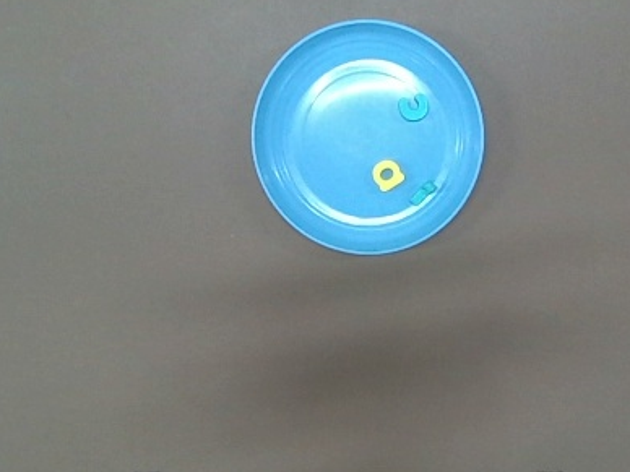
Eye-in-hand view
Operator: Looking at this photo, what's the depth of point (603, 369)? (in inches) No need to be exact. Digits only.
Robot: 23
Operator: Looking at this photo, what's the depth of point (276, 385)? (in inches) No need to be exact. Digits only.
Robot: 24
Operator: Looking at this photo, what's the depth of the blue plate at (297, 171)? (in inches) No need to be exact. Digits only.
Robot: 22
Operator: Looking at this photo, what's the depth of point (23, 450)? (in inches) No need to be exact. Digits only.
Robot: 26
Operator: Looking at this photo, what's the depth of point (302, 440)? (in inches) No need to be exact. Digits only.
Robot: 24
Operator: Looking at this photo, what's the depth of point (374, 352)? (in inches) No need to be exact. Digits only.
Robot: 23
